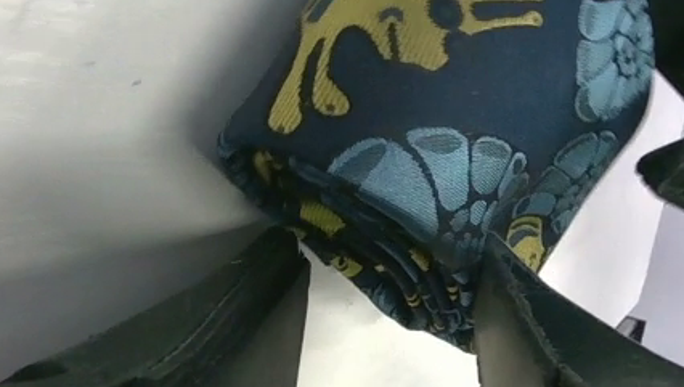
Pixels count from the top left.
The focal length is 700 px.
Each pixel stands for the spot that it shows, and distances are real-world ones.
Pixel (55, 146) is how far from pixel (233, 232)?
46 mm.
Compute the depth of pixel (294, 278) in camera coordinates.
129 mm.
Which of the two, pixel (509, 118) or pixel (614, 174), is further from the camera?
Pixel (614, 174).
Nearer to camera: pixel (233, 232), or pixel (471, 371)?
Pixel (233, 232).
